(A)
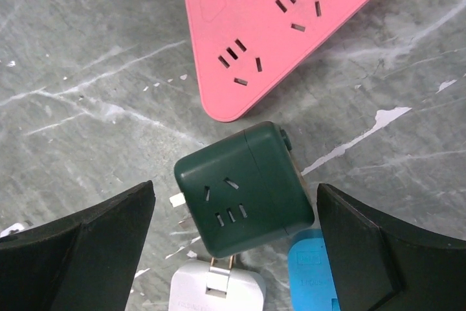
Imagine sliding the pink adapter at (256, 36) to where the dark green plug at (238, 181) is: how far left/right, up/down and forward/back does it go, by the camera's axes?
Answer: left: 0.9cm, down: 7.7cm and back: 1.5cm
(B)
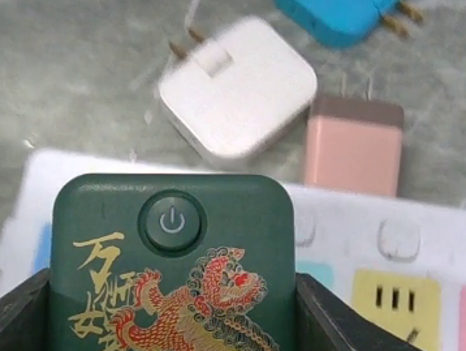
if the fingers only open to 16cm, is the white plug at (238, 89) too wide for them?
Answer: no
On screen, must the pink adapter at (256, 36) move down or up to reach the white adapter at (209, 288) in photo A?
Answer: down
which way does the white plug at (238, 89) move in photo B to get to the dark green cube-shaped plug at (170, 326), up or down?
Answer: down
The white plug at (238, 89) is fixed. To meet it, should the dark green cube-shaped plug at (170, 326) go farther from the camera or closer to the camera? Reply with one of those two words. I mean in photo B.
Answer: farther
